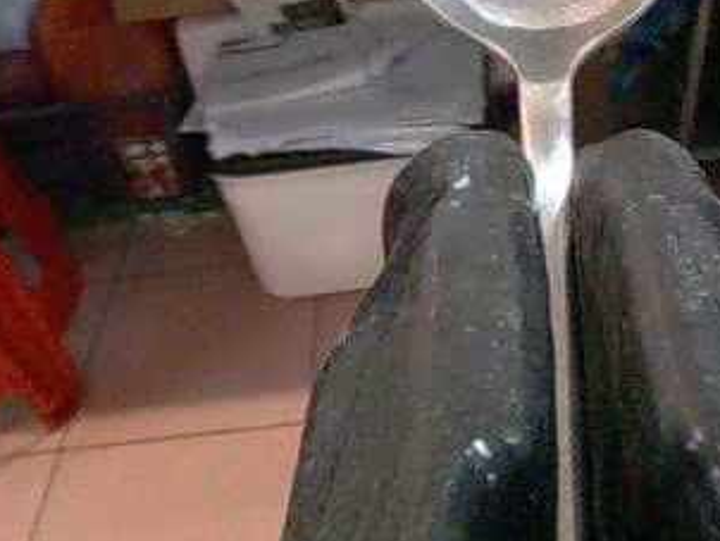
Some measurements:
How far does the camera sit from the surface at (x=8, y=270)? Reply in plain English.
As far as I can tell, the surface at (x=8, y=270) is 1.095 m from the camera.
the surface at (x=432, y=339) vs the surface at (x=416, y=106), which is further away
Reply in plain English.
Of the surface at (x=432, y=339) and the surface at (x=416, y=106), the one sitting further away is the surface at (x=416, y=106).
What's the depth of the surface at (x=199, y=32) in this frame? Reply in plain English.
In camera coordinates, the surface at (x=199, y=32) has a depth of 1.263 m.
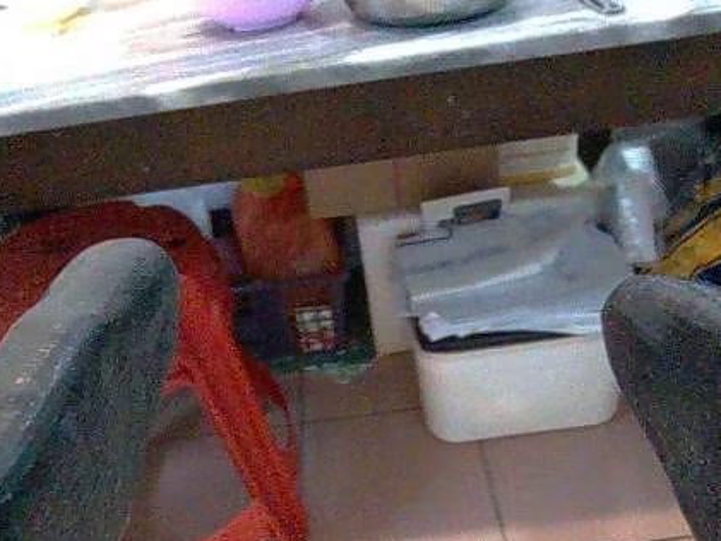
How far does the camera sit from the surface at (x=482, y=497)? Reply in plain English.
As far as I can tell, the surface at (x=482, y=497) is 1.029 m from the camera.
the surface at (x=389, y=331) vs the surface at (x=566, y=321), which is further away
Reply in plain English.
Of the surface at (x=389, y=331) and the surface at (x=566, y=321), the one sitting further away is the surface at (x=389, y=331).
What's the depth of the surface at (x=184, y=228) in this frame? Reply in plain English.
In camera coordinates, the surface at (x=184, y=228) has a depth of 0.825 m.
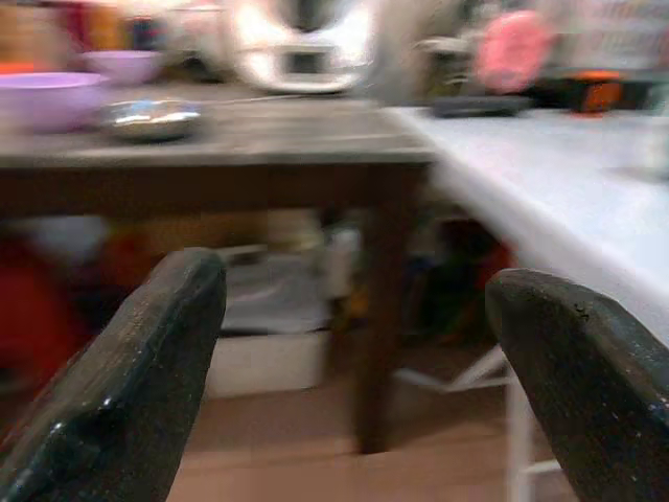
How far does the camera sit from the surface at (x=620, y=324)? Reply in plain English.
As far as I can tell, the surface at (x=620, y=324) is 0.070 m from the camera.
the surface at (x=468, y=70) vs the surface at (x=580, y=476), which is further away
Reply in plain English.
Of the surface at (x=468, y=70) and the surface at (x=580, y=476), the one sitting further away is the surface at (x=468, y=70).
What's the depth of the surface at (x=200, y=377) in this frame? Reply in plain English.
In camera coordinates, the surface at (x=200, y=377) has a depth of 0.084 m.
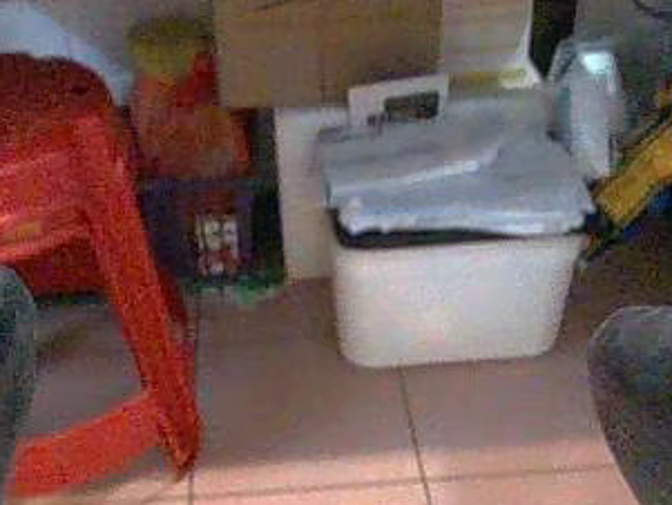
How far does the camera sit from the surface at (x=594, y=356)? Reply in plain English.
As far as I can tell, the surface at (x=594, y=356) is 0.110 m from the camera.
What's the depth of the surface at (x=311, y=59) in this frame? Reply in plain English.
In camera coordinates, the surface at (x=311, y=59) has a depth of 1.243 m.
